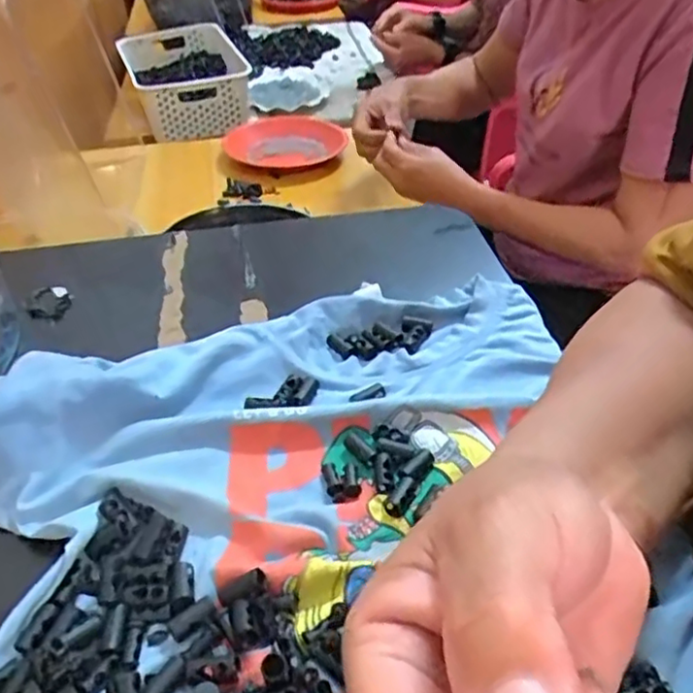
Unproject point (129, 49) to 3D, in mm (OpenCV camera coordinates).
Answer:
(-457, -627, 1376)

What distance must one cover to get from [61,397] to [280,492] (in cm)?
11.0

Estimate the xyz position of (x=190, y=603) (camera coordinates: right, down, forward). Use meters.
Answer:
(-0.060, 0.099, 0.251)

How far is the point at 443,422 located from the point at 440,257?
0.179m

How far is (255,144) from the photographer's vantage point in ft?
3.555

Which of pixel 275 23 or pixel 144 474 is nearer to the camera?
pixel 144 474

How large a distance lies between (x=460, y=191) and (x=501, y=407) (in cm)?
54.3

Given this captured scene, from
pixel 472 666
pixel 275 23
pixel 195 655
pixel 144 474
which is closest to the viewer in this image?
pixel 472 666

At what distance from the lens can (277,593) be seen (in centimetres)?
25.6

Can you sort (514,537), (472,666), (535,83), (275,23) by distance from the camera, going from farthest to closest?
(275,23)
(535,83)
(514,537)
(472,666)

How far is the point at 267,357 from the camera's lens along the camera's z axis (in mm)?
358

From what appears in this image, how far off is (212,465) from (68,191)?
823 mm

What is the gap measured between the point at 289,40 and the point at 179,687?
158.8 cm

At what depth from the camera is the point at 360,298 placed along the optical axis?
38.7cm

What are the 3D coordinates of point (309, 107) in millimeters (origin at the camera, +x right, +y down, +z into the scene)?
(-72, -462, 1260)

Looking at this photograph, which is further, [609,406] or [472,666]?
[609,406]

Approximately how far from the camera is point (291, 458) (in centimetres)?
31.6

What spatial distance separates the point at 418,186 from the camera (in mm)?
841

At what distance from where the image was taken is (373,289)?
0.392m

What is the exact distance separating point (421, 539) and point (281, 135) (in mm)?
1042

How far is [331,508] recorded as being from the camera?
11.44 inches

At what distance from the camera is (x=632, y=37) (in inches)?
27.90

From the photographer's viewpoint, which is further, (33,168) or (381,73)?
(381,73)
